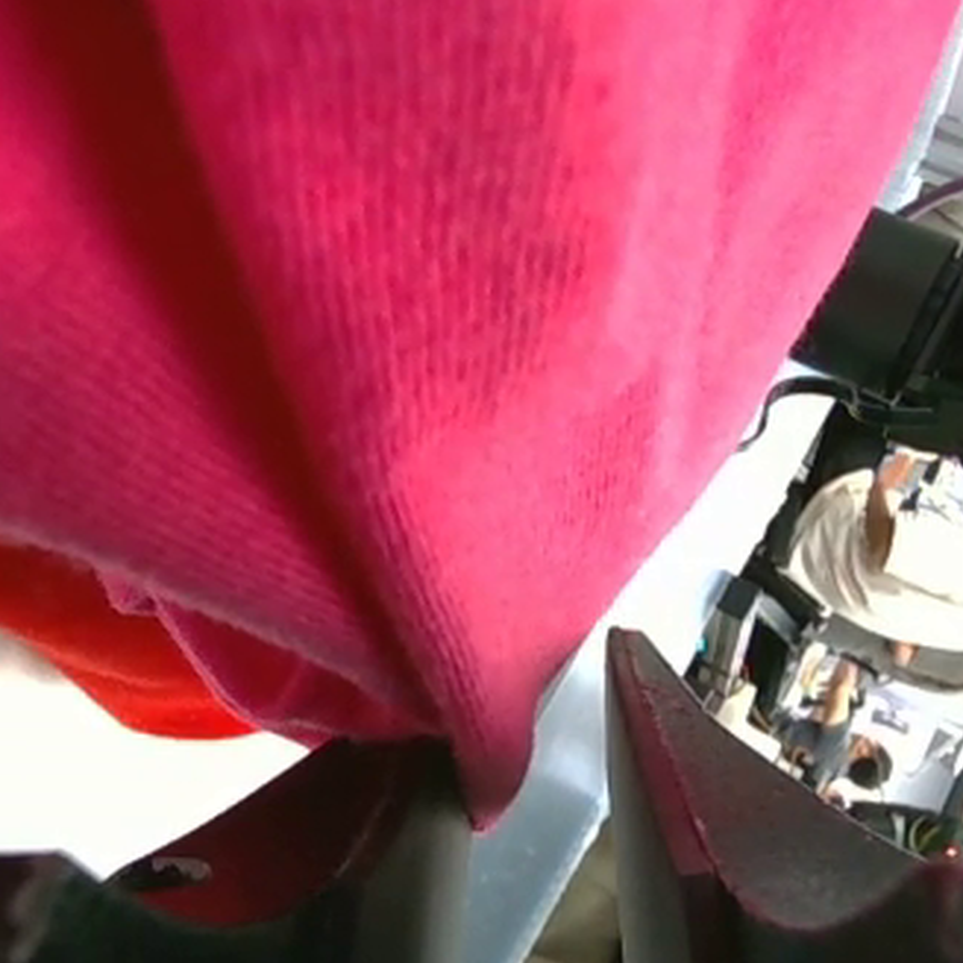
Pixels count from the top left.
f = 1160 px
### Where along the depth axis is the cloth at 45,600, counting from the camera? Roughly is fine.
13 centimetres

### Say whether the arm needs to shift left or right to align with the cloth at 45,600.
left

